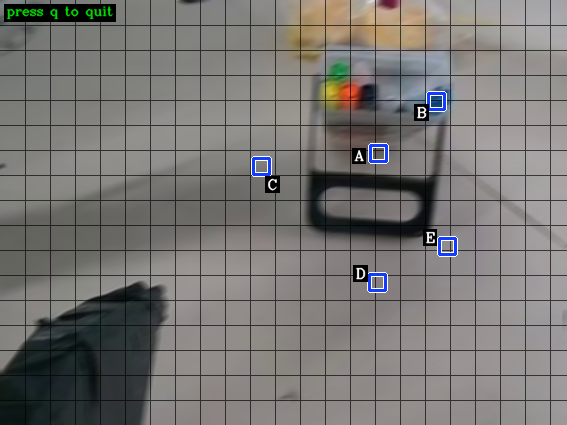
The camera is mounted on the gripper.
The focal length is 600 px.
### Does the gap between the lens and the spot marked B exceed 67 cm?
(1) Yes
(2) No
2

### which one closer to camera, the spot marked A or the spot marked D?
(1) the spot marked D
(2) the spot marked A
1

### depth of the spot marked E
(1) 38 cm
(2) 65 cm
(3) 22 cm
1

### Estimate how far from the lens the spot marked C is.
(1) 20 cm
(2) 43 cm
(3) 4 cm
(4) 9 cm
2

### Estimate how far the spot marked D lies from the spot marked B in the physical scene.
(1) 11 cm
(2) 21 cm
1

